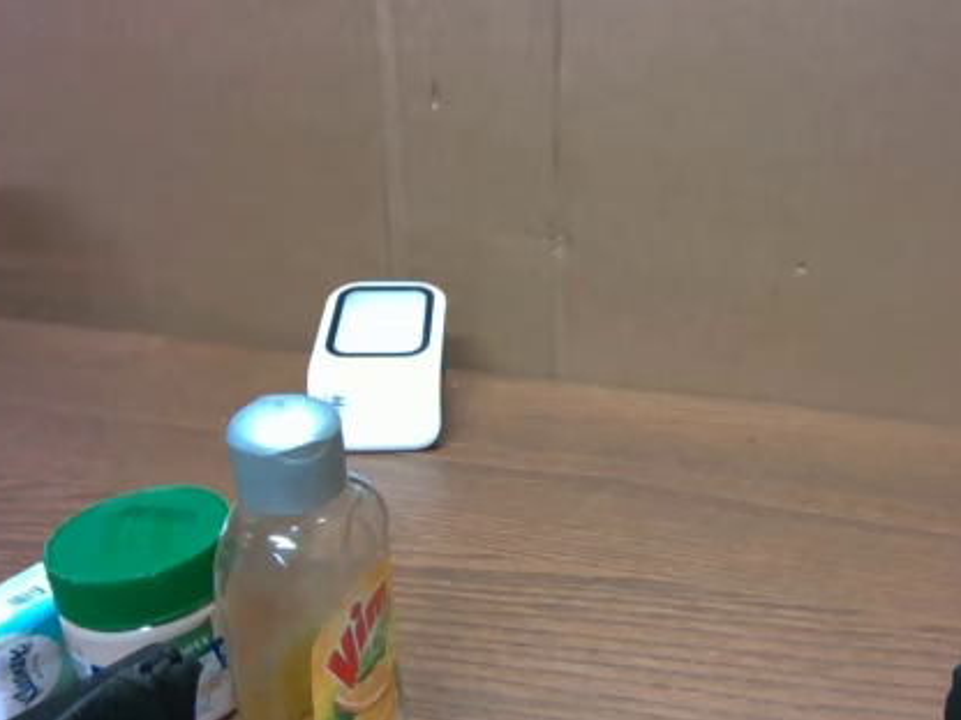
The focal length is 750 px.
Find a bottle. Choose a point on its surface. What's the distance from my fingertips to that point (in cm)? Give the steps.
Where the fingertips would meet: at (590, 687), depth: about 9.5 cm
Bottle: at (303, 578), depth: about 21.5 cm
Forward = object depth - fingertip depth = 21.5 - 9.5 = 12.0 cm
Right of the fingertips: about -8.3 cm
Down from the fingertips: about 1.3 cm
Distance = sqrt(forward^2 + right^2 + down^2) = sqrt(12.0^2 + (-8.3)^2 + 1.3^2) = 14.6 cm
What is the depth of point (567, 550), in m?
0.429
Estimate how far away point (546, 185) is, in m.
0.592
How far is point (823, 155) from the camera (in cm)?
53.9
